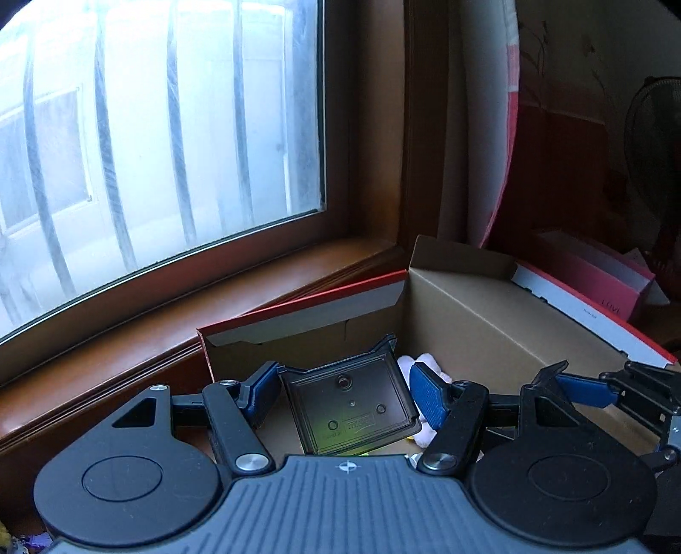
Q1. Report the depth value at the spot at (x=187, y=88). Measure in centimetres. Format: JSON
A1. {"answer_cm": 34.0}

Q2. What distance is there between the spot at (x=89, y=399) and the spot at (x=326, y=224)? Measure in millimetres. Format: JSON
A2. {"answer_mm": 404}

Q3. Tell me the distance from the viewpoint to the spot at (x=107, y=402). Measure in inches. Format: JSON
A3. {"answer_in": 8.6}

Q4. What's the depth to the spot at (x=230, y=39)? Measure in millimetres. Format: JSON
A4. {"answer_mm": 334}

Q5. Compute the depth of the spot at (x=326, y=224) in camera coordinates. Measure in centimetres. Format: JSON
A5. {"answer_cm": 49.2}

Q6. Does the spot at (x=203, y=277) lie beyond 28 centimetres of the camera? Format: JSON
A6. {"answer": true}

